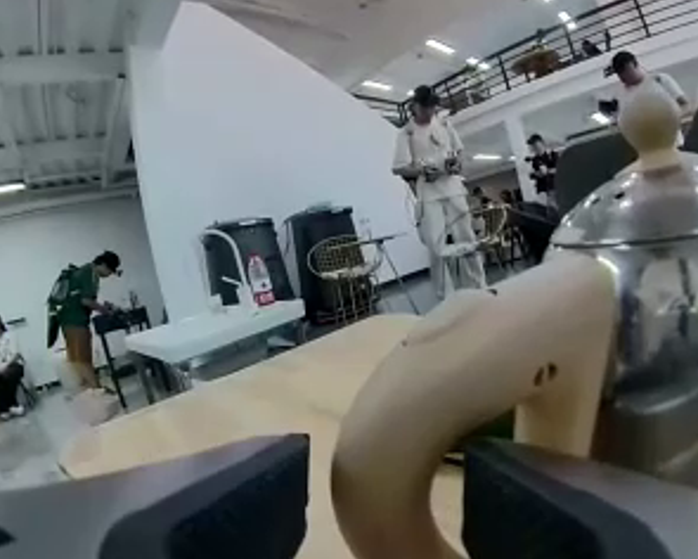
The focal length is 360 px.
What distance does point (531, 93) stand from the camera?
506.6cm

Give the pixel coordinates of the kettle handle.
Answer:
[415, 448]

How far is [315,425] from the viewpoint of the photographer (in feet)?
1.540

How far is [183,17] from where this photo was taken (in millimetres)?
2763

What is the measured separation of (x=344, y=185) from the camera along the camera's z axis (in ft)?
13.092

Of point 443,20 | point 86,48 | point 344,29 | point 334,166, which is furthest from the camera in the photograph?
point 344,29

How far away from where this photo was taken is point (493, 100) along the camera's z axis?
561.7cm

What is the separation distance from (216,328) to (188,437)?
2.106 feet

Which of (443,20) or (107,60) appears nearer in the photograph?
(107,60)

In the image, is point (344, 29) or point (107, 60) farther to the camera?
point (344, 29)

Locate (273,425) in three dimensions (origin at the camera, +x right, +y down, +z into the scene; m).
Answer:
(-0.110, 0.209, 0.496)

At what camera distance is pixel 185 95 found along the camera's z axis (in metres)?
2.730

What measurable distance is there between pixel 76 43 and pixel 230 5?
458.7 centimetres

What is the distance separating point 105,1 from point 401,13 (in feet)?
20.810

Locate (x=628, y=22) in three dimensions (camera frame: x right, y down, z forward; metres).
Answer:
(4.011, -3.716, 3.578)

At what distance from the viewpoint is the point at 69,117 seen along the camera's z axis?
9.839 ft

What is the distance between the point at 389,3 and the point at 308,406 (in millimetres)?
8268

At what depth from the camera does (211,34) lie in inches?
116.99
